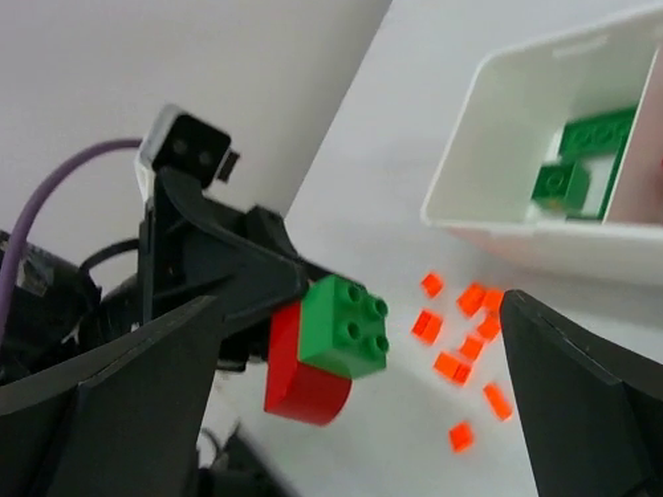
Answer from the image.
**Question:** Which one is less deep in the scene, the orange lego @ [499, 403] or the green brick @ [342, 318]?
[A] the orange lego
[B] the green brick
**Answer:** [B]

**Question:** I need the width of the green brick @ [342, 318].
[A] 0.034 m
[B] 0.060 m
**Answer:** [A]

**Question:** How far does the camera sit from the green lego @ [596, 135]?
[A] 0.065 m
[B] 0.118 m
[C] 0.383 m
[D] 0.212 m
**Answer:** [C]

